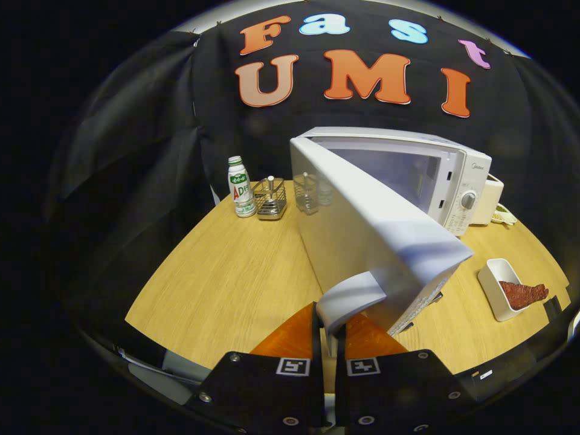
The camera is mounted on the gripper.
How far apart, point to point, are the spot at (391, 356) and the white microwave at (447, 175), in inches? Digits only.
16.4
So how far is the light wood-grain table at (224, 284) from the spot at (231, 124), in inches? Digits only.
32.0
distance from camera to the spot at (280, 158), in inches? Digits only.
34.3
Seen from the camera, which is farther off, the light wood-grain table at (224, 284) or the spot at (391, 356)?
light wood-grain table at (224, 284)
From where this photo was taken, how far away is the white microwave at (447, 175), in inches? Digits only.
12.1
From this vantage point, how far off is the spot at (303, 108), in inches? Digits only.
27.9
